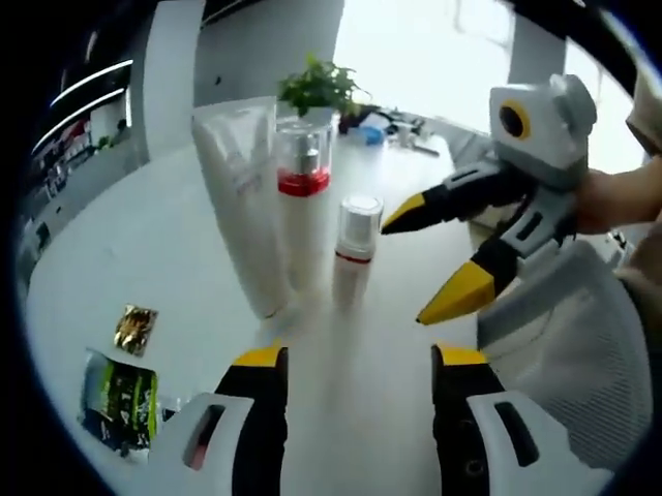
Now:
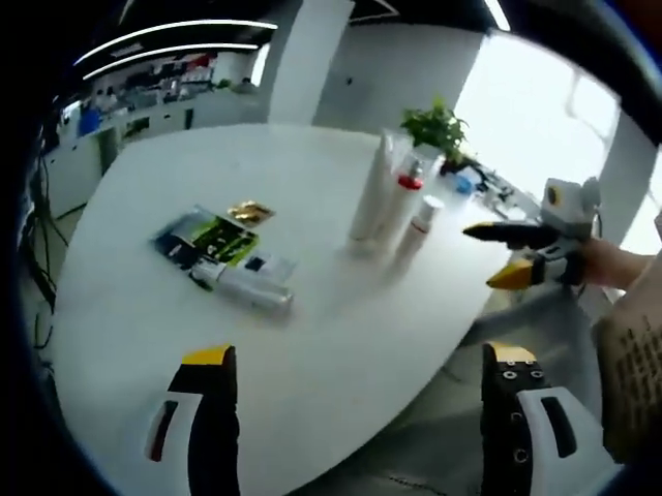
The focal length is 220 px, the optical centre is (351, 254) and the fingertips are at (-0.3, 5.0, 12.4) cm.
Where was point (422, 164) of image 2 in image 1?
[315, 139]
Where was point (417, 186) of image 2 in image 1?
[321, 182]
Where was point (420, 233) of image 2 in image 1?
[360, 265]
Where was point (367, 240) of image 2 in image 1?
[285, 303]
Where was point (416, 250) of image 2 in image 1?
[364, 287]
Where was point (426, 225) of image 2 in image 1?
[367, 251]
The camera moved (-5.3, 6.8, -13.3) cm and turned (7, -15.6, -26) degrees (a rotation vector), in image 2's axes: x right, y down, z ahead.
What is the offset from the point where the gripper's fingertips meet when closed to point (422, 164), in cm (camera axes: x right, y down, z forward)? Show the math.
In image 1: (315, 139)
Lens distortion: too large to triangulate
Estimated depth ≈ 27.6 cm
Right of the camera ≈ 9.8 cm
Down from the camera ≈ -12.4 cm
From the fingertips = (right, down, depth) − fingertips = (9.8, -12.4, 27.6) − (-0.3, 5.0, 12.4) = (10.1, -17.4, 15.2) cm
Is that point where the fingertips would close? no
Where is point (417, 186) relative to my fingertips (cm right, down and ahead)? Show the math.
In image 1: (321, 182)
Lens distortion: too large to triangulate
Estimated depth ≈ 29.0 cm
Right of the camera ≈ 9.3 cm
Down from the camera ≈ -9.5 cm
From the fingertips = (right, down, depth) − fingertips = (9.3, -9.5, 29.0) − (-0.3, 5.0, 12.4) = (9.6, -14.5, 16.6) cm
Is that point where the fingertips would close? no
